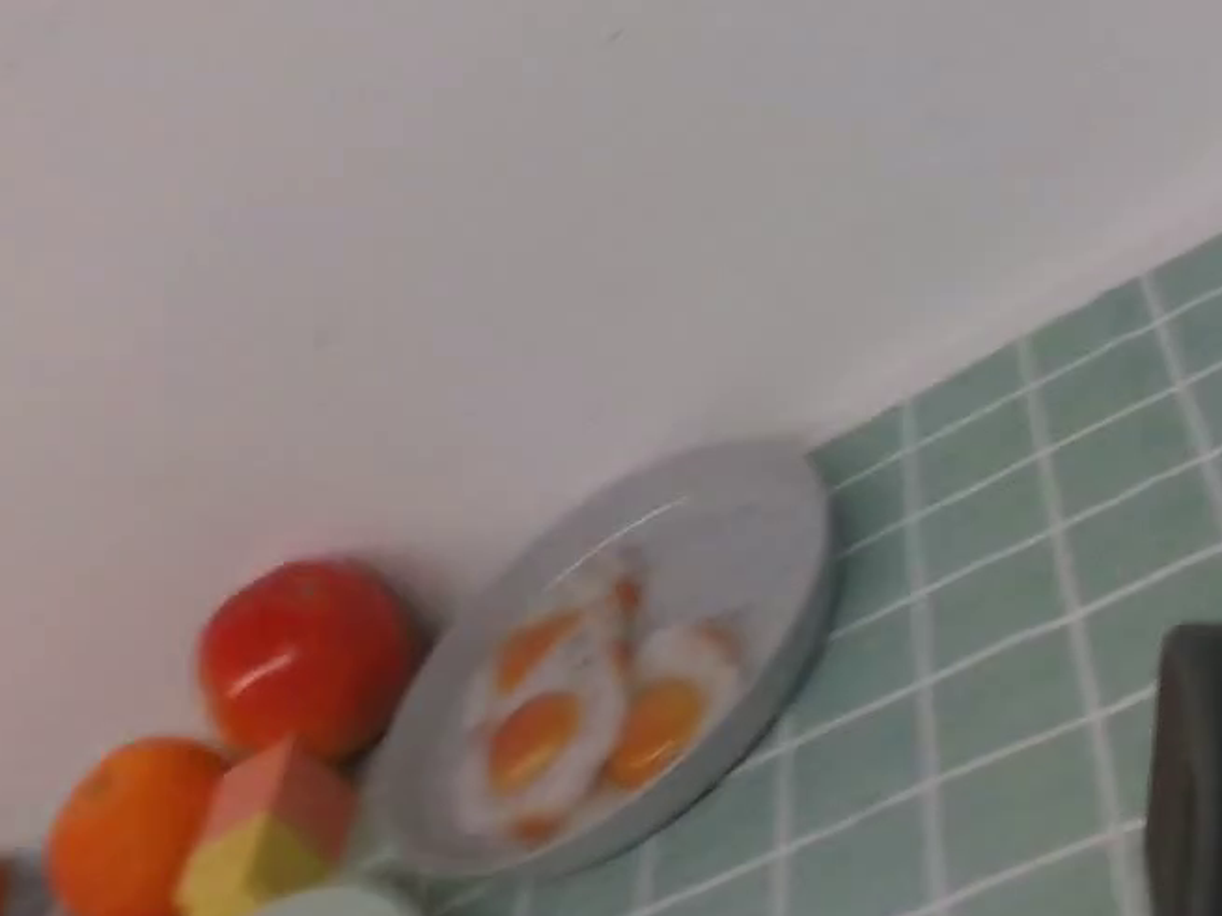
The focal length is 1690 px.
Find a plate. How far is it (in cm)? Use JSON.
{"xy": [713, 513], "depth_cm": 62.0}
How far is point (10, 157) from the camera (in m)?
0.582
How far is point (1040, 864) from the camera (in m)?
0.403
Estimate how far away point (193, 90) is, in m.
0.568
